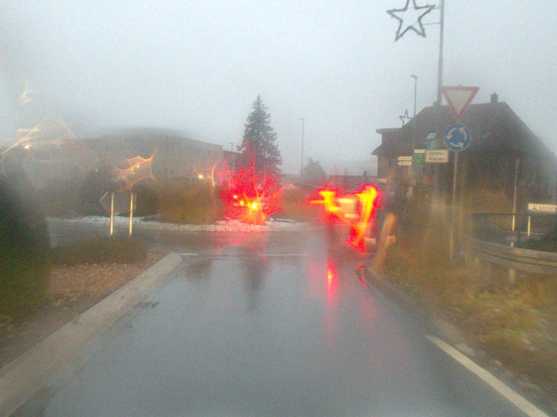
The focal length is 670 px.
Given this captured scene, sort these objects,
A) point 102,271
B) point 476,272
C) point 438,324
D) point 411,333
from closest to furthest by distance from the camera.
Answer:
point 411,333 → point 438,324 → point 102,271 → point 476,272

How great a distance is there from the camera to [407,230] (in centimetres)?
1694

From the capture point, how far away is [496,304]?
28.9 feet

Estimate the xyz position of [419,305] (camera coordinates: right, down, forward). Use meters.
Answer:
(1.93, 1.27, 9.20)

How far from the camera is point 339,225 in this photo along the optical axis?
69.6 feet

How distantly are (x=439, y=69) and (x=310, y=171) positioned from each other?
162 ft

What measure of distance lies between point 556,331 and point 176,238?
706 inches

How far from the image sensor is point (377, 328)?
7.74 meters

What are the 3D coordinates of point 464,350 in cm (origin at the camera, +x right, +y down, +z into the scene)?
(187, 136, 682)

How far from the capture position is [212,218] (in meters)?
25.1

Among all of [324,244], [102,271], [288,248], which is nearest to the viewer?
[102,271]

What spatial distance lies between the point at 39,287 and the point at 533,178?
1073 inches

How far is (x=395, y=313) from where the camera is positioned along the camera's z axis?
8956 millimetres

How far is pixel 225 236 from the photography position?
79.3 ft

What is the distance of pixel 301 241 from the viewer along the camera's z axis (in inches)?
1193

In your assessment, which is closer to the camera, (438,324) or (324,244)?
(438,324)

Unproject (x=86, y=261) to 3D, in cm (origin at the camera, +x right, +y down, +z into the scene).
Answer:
(-336, 88, 1179)

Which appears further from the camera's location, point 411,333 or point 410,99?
point 410,99

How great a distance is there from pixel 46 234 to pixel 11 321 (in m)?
0.92

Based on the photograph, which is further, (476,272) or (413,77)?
(413,77)

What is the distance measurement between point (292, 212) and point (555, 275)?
2157cm

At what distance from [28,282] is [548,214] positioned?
27.4 m

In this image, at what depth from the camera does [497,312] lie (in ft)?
27.3
